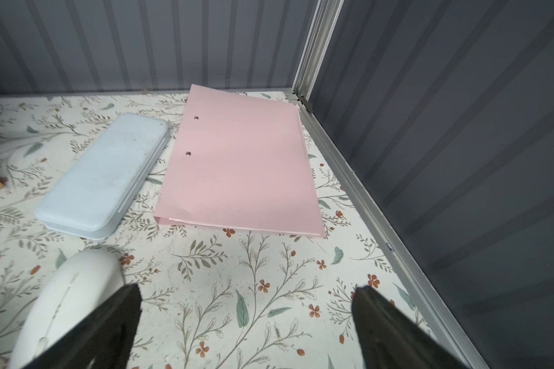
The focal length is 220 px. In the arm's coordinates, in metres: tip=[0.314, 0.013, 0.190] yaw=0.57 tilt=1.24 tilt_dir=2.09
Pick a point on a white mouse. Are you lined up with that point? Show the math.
White mouse: pixel (88, 278)
Where the gripper would land if it went straight down: (225, 358)
Error right in the picture ≈ -0.144 m
Error up in the picture ≈ 0.055 m
Picture right, in the arm's axes = (cos(yaw), sin(yaw)) = (cos(0.57), sin(0.57)) = (0.842, 0.540)
Picture up, in the arm's axes = (-sin(yaw), cos(yaw)) = (-0.540, 0.842)
Move = error right × picture right + error up × picture up = -0.144 × (0.842, 0.540) + 0.055 × (-0.540, 0.842) = (-0.151, -0.031) m
Goal = tip + move = (0.314, 0.013) + (-0.151, -0.031) = (0.163, -0.018) m
Length of the move = √((-0.151)² + (-0.031)²) = 0.154 m
Lined up (within 0.02 m)? 0.154 ≥ 0.02, so no
